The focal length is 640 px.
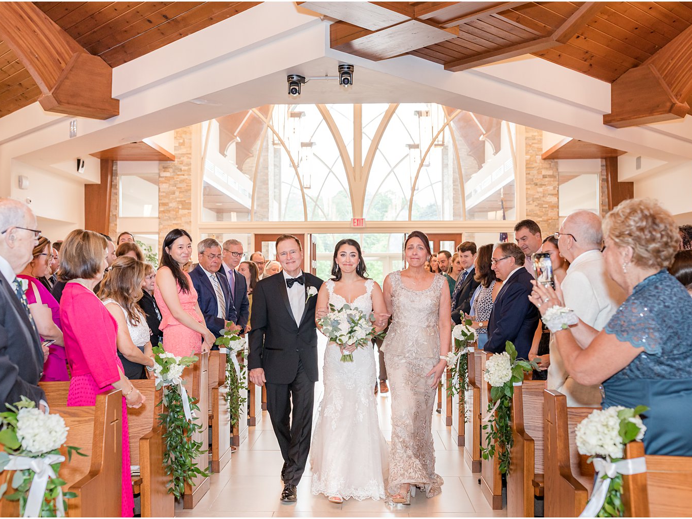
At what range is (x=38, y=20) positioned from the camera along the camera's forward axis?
7.43 metres

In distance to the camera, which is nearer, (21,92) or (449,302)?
(449,302)

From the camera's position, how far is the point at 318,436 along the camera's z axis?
482 cm

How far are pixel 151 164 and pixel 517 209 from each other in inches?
326

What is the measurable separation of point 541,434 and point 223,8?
243 inches

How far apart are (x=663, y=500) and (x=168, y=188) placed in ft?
44.5

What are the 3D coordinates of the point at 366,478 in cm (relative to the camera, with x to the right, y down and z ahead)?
(15, 159, 465)

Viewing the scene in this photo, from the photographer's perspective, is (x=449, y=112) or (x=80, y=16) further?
(x=449, y=112)

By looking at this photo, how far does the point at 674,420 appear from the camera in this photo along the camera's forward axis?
2294mm

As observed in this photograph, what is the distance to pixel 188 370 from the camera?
4.58 metres

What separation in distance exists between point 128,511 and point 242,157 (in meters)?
12.9

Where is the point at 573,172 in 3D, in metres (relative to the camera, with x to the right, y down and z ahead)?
(5.05, -1.93, 14.15)

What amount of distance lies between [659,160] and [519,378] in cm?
936

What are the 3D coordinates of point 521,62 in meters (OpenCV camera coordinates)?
(2.35, -2.63, 8.53)

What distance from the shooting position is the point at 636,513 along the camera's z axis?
208 centimetres

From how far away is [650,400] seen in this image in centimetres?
232

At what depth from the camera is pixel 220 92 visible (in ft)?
26.2

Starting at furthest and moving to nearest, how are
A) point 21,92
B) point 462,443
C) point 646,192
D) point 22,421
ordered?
1. point 646,192
2. point 21,92
3. point 462,443
4. point 22,421

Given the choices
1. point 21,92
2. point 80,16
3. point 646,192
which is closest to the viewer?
point 80,16

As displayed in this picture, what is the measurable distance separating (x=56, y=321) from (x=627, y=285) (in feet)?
11.8

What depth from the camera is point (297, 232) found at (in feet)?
49.9

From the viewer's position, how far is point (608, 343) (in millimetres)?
2313

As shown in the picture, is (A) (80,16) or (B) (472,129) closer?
(A) (80,16)
